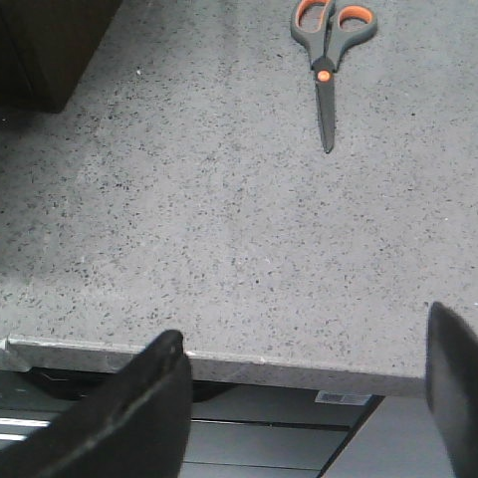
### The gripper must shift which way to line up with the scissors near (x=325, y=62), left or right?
right

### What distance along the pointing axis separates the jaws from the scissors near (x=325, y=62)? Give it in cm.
33.6

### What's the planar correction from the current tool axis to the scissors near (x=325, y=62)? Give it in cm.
1.4 to the right and 5.6 up

